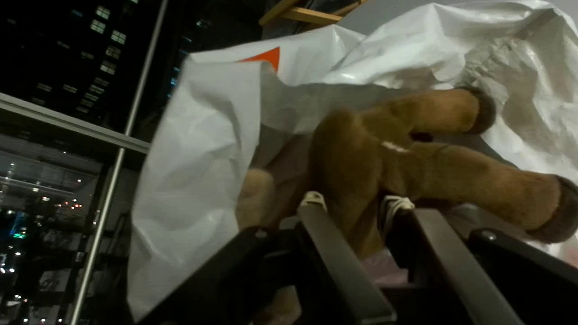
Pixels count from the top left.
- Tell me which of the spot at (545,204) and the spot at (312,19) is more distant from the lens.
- the spot at (312,19)
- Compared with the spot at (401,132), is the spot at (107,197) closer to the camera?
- no
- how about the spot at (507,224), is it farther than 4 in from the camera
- yes
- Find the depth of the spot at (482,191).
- ~5.5 in
